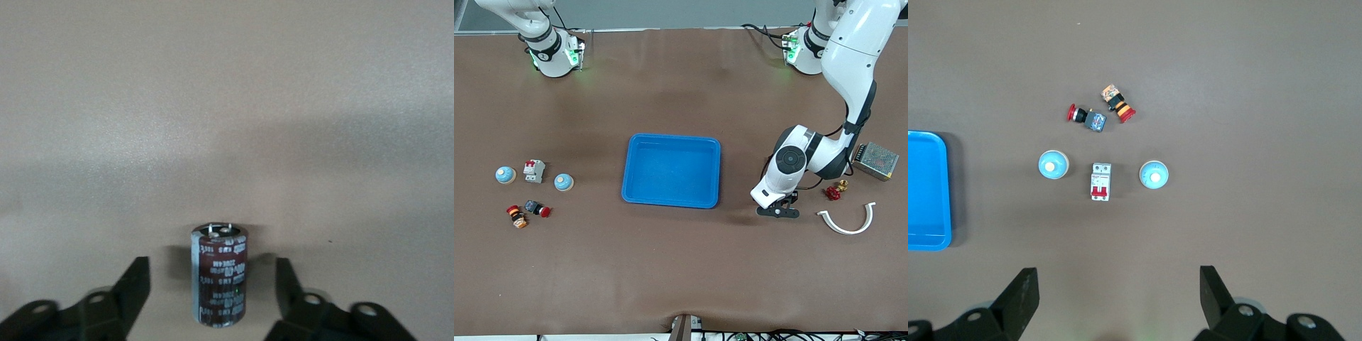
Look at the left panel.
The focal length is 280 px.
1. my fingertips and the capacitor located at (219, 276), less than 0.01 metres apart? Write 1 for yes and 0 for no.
0
